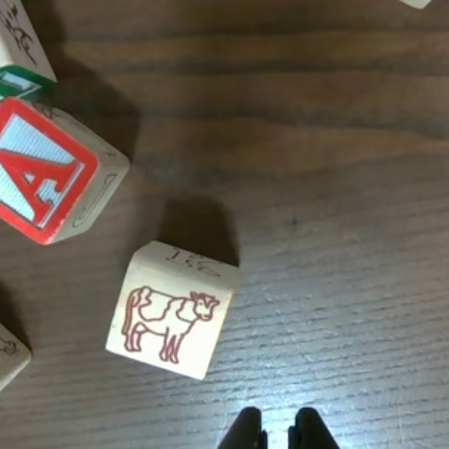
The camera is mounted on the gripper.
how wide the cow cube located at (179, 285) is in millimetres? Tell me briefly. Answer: The real width of the cow cube located at (179, 285) is roughly 30 mm.
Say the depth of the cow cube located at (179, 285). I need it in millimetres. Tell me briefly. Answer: Along the camera's viewing axis, the cow cube located at (179, 285) is 134 mm out.
